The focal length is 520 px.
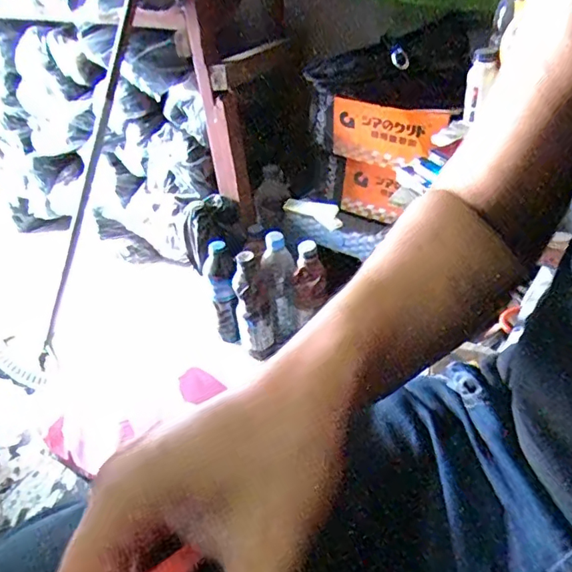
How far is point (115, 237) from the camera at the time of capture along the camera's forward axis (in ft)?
3.983

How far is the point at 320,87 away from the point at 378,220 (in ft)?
0.806

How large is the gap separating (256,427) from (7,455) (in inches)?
33.73

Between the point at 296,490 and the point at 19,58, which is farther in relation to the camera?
the point at 19,58

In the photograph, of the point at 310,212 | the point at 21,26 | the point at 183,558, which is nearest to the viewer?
the point at 183,558

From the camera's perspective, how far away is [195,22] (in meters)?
0.787

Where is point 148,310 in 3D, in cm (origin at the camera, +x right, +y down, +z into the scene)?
(-32.9, 5.9, 124.7)

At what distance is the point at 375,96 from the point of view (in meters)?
0.849

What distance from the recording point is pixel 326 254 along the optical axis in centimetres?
96.5

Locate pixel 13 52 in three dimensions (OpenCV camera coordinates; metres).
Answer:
(-0.552, -0.472, 1.051)

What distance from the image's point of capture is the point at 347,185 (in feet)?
3.002

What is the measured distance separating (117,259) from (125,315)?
0.135 m

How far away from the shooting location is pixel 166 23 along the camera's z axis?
0.833 meters

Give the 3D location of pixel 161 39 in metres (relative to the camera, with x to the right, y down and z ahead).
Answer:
(-0.226, -0.448, 0.949)

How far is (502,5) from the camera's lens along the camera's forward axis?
687 millimetres

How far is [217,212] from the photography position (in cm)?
97.4

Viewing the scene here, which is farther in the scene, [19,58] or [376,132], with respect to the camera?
[19,58]

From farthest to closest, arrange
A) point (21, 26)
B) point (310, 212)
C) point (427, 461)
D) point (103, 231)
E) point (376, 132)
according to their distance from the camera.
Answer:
point (103, 231) → point (21, 26) → point (310, 212) → point (376, 132) → point (427, 461)

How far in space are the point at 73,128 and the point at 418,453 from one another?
0.982 m

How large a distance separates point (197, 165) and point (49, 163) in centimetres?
49.5

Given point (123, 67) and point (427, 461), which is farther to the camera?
point (123, 67)

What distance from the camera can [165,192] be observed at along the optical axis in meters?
1.023

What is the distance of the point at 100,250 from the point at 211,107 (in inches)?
20.16
